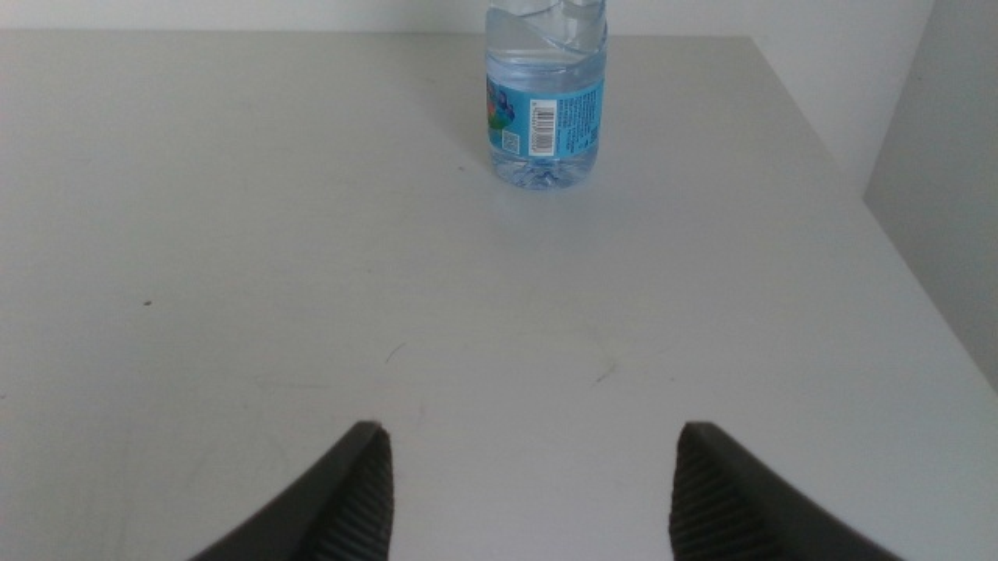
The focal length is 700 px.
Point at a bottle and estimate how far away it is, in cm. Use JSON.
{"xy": [543, 94], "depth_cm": 36.8}
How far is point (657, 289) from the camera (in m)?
0.34
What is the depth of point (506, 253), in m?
0.36
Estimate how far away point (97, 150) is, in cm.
44.0
